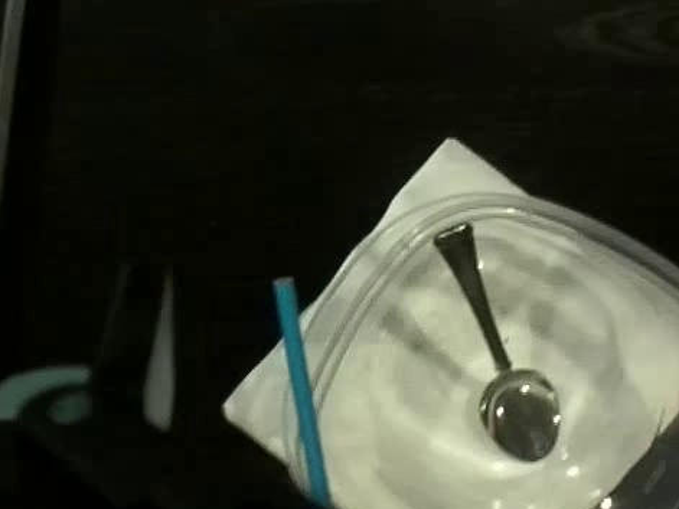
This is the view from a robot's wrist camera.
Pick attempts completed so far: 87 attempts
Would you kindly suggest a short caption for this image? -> Spoon in a clear container
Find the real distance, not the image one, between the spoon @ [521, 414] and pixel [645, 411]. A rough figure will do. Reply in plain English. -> ~6 cm
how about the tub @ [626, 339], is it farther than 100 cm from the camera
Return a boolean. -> false
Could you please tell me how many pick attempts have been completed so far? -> So far, 87 attempts have been completed.
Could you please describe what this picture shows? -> A metal spoon lies in a clear container set on a white napkin or cloth, with a blue straw-like stick beside it on a dark surface.
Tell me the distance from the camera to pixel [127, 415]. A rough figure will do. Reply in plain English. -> Maybe 12 cm.
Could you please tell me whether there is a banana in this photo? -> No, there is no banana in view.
